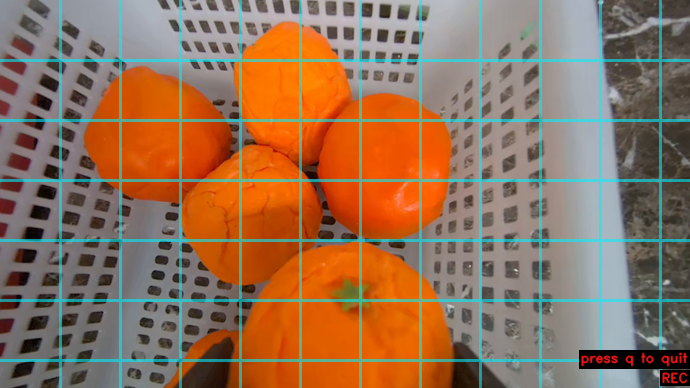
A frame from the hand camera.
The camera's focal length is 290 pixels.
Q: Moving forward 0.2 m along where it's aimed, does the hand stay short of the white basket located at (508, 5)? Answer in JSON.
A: {"result": false}
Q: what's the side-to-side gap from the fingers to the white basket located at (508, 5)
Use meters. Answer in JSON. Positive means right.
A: {"right_m": 0.082}
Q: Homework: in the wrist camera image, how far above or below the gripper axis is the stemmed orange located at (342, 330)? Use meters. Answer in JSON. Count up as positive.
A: {"up_m": 0.026}
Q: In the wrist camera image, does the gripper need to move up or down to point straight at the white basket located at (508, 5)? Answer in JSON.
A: {"result": "up"}
